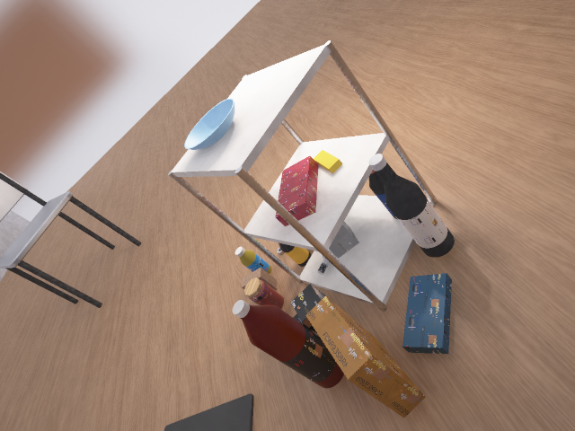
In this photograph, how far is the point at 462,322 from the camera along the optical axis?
76.2cm

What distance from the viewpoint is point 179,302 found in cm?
151.4

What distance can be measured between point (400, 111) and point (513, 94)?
370mm

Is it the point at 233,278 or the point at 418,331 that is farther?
the point at 233,278

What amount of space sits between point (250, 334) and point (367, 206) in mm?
555

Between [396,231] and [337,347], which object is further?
[396,231]

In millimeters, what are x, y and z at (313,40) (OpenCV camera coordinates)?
(162, -1105, 2433)

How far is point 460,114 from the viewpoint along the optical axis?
1137 millimetres

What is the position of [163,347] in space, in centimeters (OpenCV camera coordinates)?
(-44.9, 47.8, 138.9)

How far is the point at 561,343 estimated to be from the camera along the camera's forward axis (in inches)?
25.13

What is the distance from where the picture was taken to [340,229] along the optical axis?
3.337 feet

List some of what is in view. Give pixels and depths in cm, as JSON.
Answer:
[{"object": "box", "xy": [363, 358], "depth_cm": 62.2}, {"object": "block", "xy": [328, 161], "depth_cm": 91.0}, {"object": "bottle", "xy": [288, 342], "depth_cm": 75.4}, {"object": "bowl", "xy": [211, 125], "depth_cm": 85.6}]

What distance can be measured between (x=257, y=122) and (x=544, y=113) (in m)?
0.729

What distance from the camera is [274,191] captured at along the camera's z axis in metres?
1.022

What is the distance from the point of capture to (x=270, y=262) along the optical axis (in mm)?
1288

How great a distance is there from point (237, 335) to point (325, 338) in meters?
0.544

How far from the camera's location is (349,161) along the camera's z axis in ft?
2.901

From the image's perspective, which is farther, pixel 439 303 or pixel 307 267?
pixel 307 267
